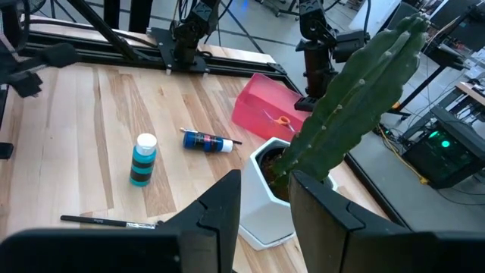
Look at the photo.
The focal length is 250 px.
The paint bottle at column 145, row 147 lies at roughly 36 cm from the camera.
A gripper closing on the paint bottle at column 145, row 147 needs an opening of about 3 cm.
